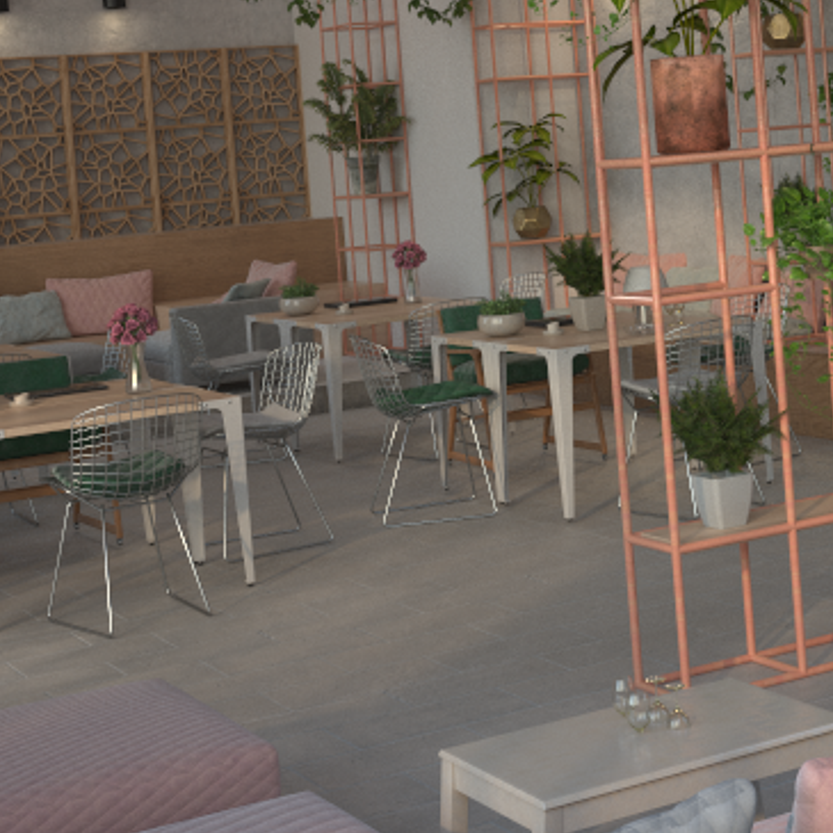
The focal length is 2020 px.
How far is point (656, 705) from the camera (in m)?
4.748
